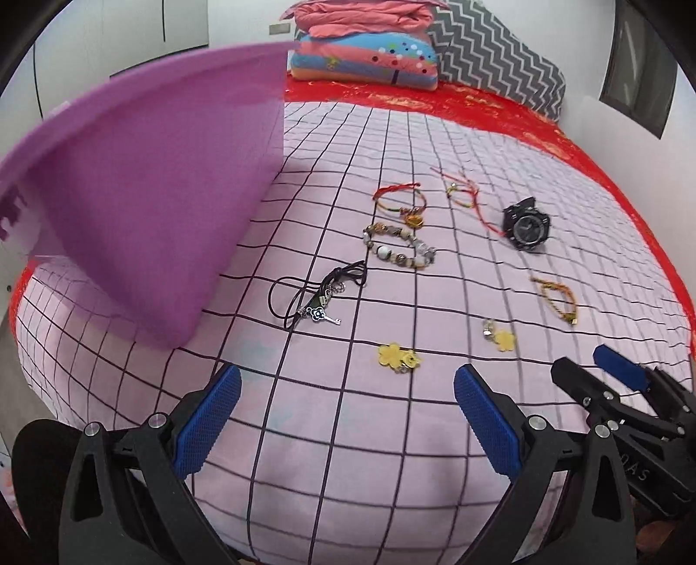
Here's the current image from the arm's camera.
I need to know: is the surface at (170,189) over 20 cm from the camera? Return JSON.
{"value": false}
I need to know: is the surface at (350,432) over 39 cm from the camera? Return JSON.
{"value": false}
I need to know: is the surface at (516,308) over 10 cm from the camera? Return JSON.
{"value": true}
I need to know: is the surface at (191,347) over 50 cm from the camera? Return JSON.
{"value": false}
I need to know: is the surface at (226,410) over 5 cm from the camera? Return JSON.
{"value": true}
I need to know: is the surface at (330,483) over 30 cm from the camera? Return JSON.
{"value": false}
